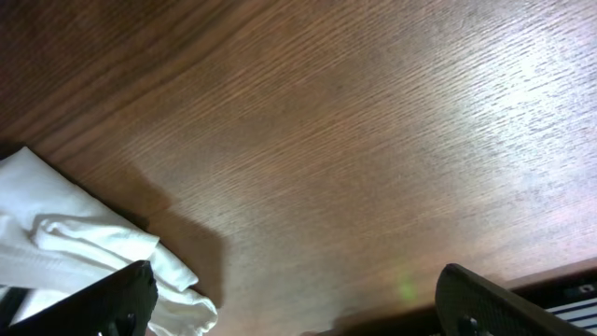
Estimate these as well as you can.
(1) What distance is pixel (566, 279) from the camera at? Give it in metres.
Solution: About 0.268 metres
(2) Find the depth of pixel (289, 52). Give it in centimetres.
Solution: About 16.5 centimetres
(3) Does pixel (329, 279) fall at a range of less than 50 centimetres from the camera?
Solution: Yep
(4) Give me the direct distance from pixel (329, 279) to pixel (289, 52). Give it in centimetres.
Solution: About 20.7 centimetres
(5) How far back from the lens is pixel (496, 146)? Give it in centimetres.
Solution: About 19.3 centimetres
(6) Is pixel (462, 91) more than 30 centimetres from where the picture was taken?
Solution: Nope
